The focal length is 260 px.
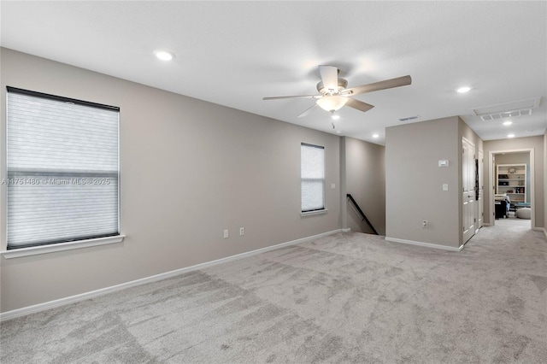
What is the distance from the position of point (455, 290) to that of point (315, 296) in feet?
5.45

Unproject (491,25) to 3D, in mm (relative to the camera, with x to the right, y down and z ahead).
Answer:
(1675, -1208, 2020)

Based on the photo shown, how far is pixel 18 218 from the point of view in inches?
98.2

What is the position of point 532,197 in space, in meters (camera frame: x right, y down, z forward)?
(6.66, 0.41, 6.75)

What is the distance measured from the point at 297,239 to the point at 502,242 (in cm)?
424

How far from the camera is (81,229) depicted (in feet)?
9.35

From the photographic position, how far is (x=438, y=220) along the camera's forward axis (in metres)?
4.95

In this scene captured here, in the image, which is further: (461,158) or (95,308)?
(461,158)

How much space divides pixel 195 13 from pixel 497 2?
2.08m

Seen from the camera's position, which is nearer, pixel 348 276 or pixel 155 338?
pixel 155 338

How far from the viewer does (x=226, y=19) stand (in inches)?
77.6

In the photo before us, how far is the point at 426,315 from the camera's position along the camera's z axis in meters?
2.46

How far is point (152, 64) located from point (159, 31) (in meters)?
0.70

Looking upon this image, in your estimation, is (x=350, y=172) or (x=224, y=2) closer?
(x=224, y=2)

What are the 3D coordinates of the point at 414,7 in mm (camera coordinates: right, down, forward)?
(987, -1220, 1830)

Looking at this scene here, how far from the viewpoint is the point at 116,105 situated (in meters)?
3.07

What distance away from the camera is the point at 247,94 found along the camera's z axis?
3.62 metres

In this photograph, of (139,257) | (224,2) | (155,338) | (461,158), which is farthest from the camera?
(461,158)

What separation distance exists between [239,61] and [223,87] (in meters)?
0.79

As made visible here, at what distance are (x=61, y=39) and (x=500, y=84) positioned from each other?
15.4ft

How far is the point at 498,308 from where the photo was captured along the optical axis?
8.55 ft

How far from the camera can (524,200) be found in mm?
10789

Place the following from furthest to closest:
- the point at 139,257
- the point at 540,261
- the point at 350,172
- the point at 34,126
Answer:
the point at 350,172 > the point at 540,261 > the point at 139,257 > the point at 34,126
